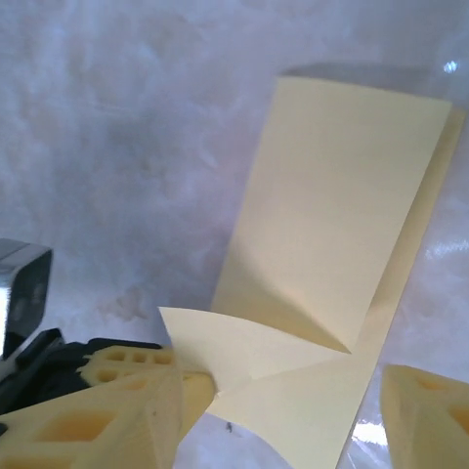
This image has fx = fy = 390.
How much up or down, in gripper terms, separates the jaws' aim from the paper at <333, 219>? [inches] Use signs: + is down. -0.1
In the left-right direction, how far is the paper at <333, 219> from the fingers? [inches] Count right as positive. 1.0
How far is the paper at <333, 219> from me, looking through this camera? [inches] 7.0
